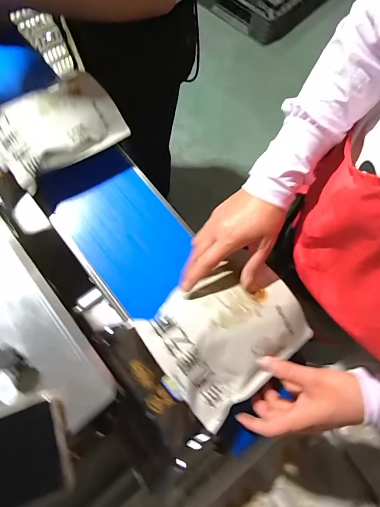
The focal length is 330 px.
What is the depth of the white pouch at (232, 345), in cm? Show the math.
Opposite edges: (281, 281), (169, 393)
True size ~ 18.6 cm
Apparent size = sqrt((281 - 169)**2 + (393 - 281)**2) = 158 px
Depth = focal length * true size / apparent size = 330 * 18.6 / 158 = 38.8 cm
